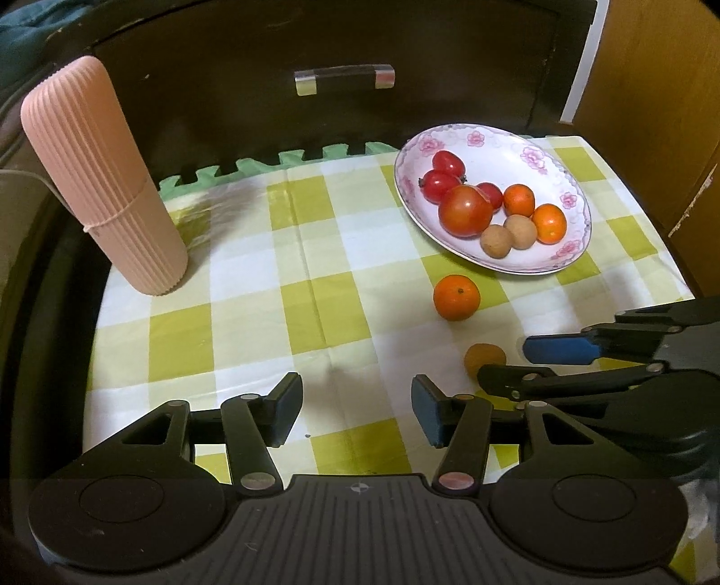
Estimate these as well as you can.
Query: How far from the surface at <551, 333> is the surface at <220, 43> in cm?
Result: Approximately 37.1 centimetres
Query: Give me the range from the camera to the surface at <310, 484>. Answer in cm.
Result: Approximately 6.0 centimetres
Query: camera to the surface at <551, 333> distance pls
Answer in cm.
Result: Approximately 23.3 centimetres
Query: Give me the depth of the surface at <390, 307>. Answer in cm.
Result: Approximately 24.5 centimetres
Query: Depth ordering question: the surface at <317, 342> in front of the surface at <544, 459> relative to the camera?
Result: No
